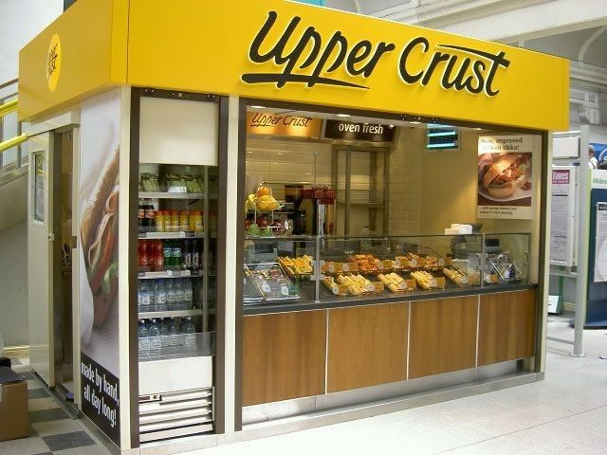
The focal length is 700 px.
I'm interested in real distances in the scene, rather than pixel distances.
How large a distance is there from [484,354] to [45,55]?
447 cm

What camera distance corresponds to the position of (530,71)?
6266 mm

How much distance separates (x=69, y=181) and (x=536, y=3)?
5253 mm

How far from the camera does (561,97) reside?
6.56 meters

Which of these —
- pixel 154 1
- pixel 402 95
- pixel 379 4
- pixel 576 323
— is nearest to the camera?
pixel 154 1

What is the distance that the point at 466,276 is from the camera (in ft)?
20.6

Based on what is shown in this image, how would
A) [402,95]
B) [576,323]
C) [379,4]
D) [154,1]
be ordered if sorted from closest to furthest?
[154,1] → [402,95] → [576,323] → [379,4]

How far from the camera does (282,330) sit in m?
5.02

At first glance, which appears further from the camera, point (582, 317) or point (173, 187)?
point (582, 317)

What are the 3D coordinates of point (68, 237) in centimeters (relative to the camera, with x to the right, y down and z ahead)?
(-206, 9, 618)

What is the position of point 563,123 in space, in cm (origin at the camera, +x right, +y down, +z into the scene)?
(243, -97, 657)

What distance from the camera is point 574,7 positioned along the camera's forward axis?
735 centimetres

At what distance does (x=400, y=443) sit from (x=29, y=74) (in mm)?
4330

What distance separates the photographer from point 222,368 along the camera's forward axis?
4.70 m

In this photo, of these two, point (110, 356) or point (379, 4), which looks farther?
point (379, 4)

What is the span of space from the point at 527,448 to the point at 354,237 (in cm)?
202

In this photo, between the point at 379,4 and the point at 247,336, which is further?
the point at 379,4

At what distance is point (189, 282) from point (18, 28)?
19.9ft

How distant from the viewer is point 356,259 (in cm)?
577

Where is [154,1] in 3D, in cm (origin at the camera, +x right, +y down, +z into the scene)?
(-89, -135, 420)

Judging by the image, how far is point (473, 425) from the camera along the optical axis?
5.25 meters

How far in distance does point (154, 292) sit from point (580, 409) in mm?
3563

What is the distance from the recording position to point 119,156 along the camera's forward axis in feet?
14.2
